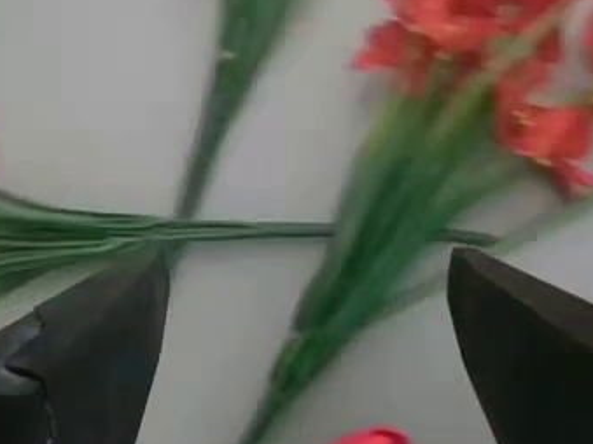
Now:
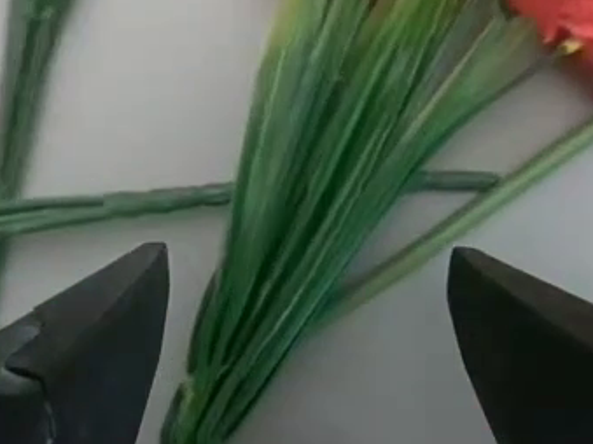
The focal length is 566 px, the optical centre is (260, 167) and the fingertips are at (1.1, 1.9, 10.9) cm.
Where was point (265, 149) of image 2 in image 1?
[352, 204]
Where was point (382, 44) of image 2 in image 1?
[427, 150]
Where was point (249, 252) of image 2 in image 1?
[338, 257]
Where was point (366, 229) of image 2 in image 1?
[410, 256]
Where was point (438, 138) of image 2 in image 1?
[456, 209]
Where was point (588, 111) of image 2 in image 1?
[557, 202]
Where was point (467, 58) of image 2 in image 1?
[478, 162]
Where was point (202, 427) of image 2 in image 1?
[297, 365]
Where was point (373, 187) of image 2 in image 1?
[415, 233]
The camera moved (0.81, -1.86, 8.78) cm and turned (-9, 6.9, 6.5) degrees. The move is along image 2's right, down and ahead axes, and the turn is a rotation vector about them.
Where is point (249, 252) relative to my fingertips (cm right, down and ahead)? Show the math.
Match in image 1: (338, 257)
Lens distortion: small
With the camera's turn undone = (338, 257) rotated by (9, -6.9, -6.5) degrees = (273, 162)
Disparity in y = 162 - 252 = -90 px
Pixels from centre = 162 - 167 = -5 px
Depth = (focal length × move down - pixels from centre × move ahead) / disparity = (566 × (-1.86) - (-5) × 8.78) / (-90) = (-1052.76 - (-43.9)) / (-90) = -1008.86 / (-90) = 11.2 cm
Right of the camera = (x - centre x) × depth / focal length = (249 - 260) × 11.2 / 566 = -0.2 cm
Down from the camera = (y - centre y) × depth / focal length = (252 - 167) × 11.2 / 566 = 1.7 cm
Offset = (right, down, depth) - fingertips = (-0.2, 1.7, 11.2) - (1.1, 1.9, 10.9) = (-1.3, -0.2, 0.3) cm
If I closed now, would that point be between the fingertips? yes
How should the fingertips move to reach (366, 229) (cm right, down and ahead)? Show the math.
Match in image 1: (410, 256)
Lens distortion: small
With the camera's turn undone = (410, 256) rotated by (9, -6.9, -6.5) degrees = (342, 152)
Disparity in y = 152 - 229 = -77 px
Pixels from centre = 152 - 167 = -15 px
Depth = (focal length × move down - pixels from centre × move ahead) / disparity = (566 × (-1.86) - (-15) × 8.78) / (-77) = (-1052.76 - (-131.7)) / (-77) = -921.06 / (-77) = 12.0 cm
Right of the camera = (x - centre x) × depth / focal length = (366 - 260) × 12.0 / 566 = 2.2 cm
Down from the camera = (y - centre y) × depth / focal length = (229 - 167) × 12.0 / 566 = 1.3 cm
Offset = (right, down, depth) - fingertips = (2.2, 1.3, 12.0) - (1.1, 1.9, 10.9) = (1.1, -0.6, 1.1) cm
If I closed now, would that point be between the fingertips? maybe
